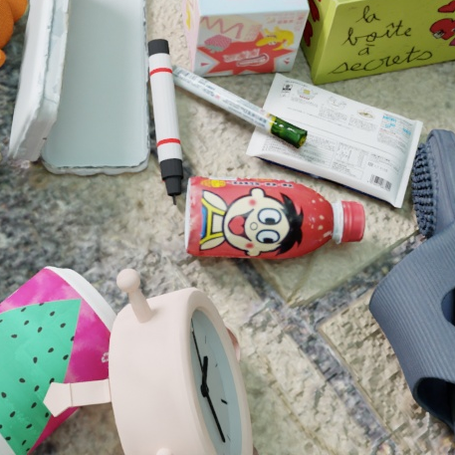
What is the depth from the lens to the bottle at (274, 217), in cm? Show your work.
Opposite edges: (186, 216), (365, 222)
Physical size parallel to the image plane ≈ 13.9 cm
Apparent size = √((365 - 186)² + (222 - 216)²) = 179 px
Focal length ≈ 910 px
Distance = focal length × physical size / apparent size = 910 × 13.9 / 179 = 70.7 cm
